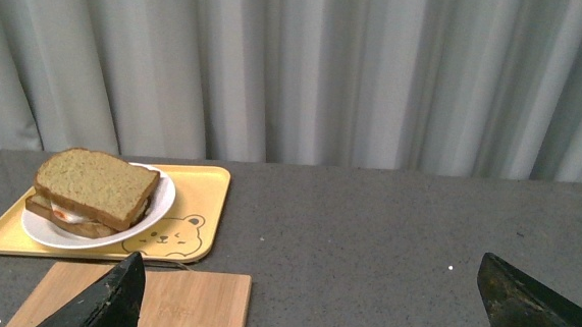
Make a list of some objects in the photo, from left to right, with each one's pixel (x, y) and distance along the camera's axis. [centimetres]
- white plate: [39, 228]; 52.1 cm
- sandwich: [85, 193]; 50.8 cm

